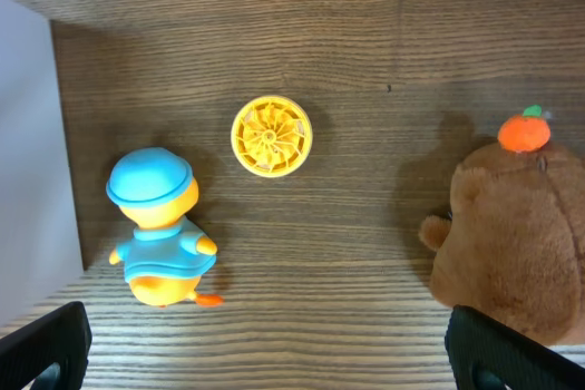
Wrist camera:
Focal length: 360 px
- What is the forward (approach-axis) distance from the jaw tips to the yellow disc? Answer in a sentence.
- Measured along the approach axis, the fingertips are short of the yellow disc by 14.9cm.
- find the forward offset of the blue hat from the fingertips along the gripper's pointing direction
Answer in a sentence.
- Depth-wise, along the approach, the blue hat lies in front of the fingers by 12.9cm.
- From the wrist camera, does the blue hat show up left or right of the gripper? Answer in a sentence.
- For alignment with the blue hat, the direction of travel is left.
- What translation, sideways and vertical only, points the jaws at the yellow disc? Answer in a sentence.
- To point right at the yellow disc, I need to shift 0.0cm right and 0.8cm up.
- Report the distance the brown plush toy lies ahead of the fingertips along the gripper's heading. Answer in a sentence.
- Along the tool axis, the brown plush toy sits beyond the tool tip by 7.1cm.
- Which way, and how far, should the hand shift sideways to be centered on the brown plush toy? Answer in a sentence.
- The TCP must translate sideways to align with the brown plush toy, by 12.6cm right.
